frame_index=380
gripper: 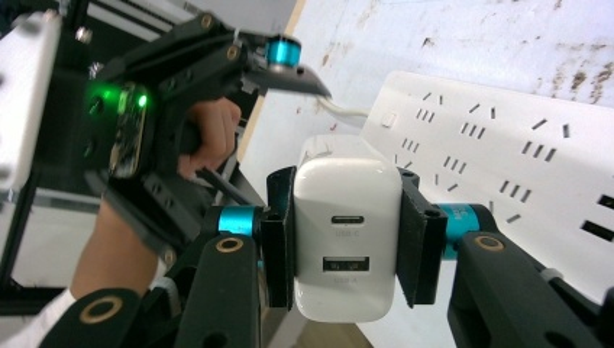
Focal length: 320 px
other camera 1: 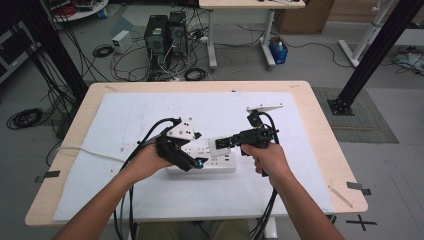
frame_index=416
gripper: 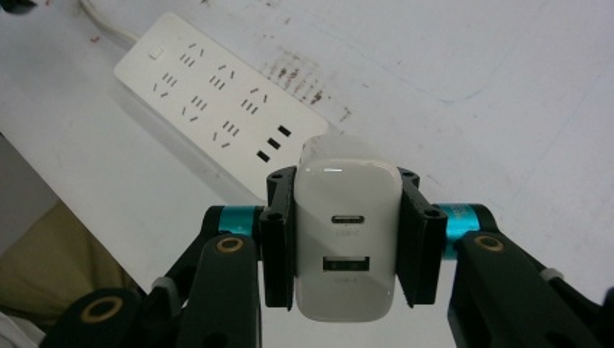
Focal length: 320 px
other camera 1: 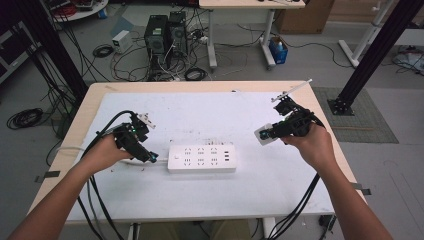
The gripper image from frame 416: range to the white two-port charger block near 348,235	3.6 inches
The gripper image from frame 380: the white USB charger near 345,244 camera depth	3.6 inches
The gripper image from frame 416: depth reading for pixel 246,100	11.0 inches
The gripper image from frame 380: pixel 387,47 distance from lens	13.3 inches
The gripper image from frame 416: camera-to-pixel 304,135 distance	10.4 inches
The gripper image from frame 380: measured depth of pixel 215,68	5.9 inches
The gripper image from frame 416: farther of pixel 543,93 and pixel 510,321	pixel 543,93
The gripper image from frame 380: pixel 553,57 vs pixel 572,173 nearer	pixel 572,173
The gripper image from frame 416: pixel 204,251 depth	2.7 inches
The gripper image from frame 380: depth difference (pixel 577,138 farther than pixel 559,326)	4.5 inches
